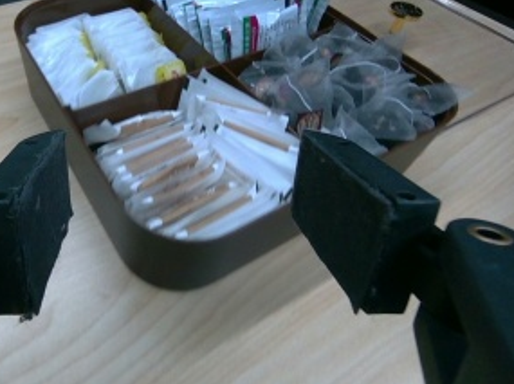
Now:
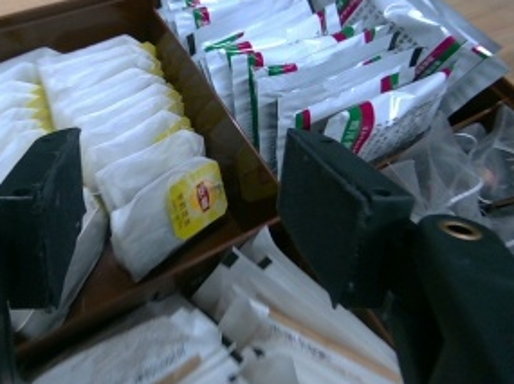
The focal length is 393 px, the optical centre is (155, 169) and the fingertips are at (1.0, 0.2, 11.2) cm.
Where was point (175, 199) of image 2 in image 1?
[160, 75]
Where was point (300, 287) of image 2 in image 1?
[220, 88]
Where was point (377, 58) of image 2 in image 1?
[265, 3]
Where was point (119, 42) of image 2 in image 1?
[126, 11]
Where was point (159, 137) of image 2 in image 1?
[150, 49]
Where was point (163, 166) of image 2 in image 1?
[153, 61]
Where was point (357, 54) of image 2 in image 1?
[254, 2]
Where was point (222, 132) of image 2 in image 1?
[187, 51]
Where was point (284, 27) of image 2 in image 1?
out of view
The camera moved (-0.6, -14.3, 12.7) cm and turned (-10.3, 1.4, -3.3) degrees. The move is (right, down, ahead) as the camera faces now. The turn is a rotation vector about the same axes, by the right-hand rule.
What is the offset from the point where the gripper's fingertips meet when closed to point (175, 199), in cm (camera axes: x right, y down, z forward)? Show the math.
Same point in image 1: (160, 75)
Lens distortion: small
Corrected for the turn = (160, 75) rotated by (10.3, -1.4, 3.3) degrees = (158, -4)
Parallax in y = -4 - 199 = -203 px
Pixels from centre = -4 - 169 = -173 px
Depth = (focal length * move down - pixels from centre * move ahead) / parallax = (393 * (-14.3) - (-173) * 12.7) / (-203) = (-5619.9 - (-2197.1)) / (-203) = -3422.8 / (-203) = 16.9 cm
Right of the camera = (x - centre x) * depth / focal length = (175 - 155) * 16.9 / 393 = 0.9 cm
Down from the camera = (y - centre y) * depth / focal length = (199 - 169) * 16.9 / 393 = 1.3 cm
From the fingertips = (right, down, depth) - fingertips = (0.9, 1.3, 16.9) - (1.0, 0.2, 11.2) = (-0.1, 1.1, 5.7) cm
Between the fingers? no
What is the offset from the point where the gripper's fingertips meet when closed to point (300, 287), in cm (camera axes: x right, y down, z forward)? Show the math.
Same point in image 1: (220, 88)
Lens distortion: small
Corrected for the turn = (220, 88) rotated by (10.3, -1.4, 3.3) degrees = (220, 15)
Parallax in y = 15 - 287 = -272 px
Pixels from centre = 15 - 169 = -154 px
Depth = (focal length * move down - pixels from centre * move ahead) / parallax = (393 * (-14.3) - (-154) * 12.7) / (-272) = (-5619.9 - (-1955.8)) / (-272) = -3664.1 / (-272) = 13.5 cm
Right of the camera = (x - centre x) * depth / focal length = (300 - 155) * 13.5 / 393 = 5.0 cm
Down from the camera = (y - centre y) * depth / focal length = (287 - 169) * 13.5 / 393 = 4.1 cm
From the fingertips = (right, down, depth) - fingertips = (5.0, 4.1, 13.5) - (1.0, 0.2, 11.2) = (4.0, 3.9, 2.3) cm
Between the fingers? no
